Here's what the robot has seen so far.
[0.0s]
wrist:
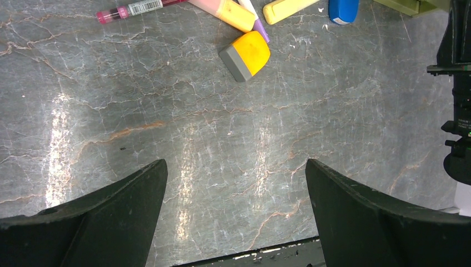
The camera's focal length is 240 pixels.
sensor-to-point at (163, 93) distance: 0.253 m
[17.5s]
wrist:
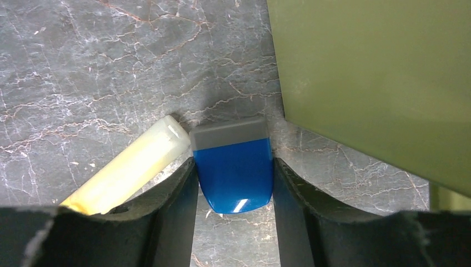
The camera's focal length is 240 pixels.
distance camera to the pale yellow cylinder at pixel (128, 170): 0.138 m
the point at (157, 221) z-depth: 0.068 m
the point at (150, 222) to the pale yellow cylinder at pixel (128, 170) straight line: 0.086 m
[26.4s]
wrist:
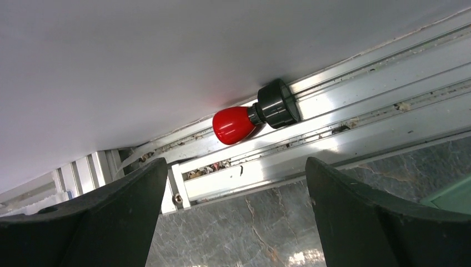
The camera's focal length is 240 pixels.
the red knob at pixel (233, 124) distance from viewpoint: 0.224 m
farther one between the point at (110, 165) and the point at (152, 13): the point at (110, 165)
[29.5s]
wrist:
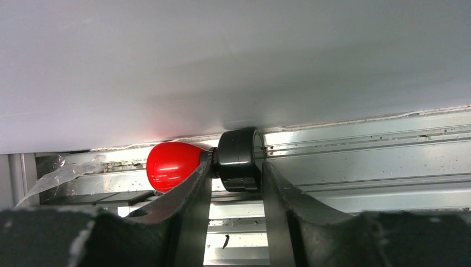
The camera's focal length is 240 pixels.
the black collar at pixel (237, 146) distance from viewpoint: 0.138 m
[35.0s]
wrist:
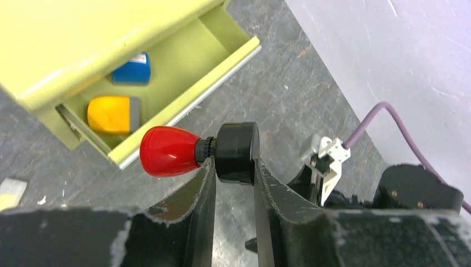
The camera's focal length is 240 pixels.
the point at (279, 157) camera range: 0.464 m
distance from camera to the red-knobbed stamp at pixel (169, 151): 0.153 m
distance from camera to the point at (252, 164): 0.141 m
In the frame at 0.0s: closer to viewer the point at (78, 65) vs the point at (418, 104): the point at (78, 65)
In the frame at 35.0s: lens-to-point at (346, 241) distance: 0.031 m
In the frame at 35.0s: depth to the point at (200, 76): 0.347 m
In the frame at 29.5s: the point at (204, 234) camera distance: 0.114 m
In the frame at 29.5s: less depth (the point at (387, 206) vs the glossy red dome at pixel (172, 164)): the point at (387, 206)
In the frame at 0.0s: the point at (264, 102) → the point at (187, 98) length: 0.105 m
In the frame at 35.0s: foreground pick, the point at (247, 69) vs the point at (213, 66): the point at (213, 66)
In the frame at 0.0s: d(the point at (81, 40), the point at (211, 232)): 0.249 m
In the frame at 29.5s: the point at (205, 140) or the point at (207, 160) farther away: the point at (205, 140)
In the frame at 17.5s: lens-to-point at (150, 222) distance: 0.063 m
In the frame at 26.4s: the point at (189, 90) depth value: 0.171 m
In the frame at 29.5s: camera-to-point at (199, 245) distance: 0.100 m
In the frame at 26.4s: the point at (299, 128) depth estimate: 0.202 m
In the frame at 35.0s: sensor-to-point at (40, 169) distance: 0.308 m
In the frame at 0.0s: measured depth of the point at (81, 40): 0.213 m
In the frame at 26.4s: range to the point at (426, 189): 0.154 m
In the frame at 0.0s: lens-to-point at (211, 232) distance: 0.300 m
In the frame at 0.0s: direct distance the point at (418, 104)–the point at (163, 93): 0.536 m
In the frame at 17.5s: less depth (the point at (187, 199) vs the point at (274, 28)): the point at (187, 199)
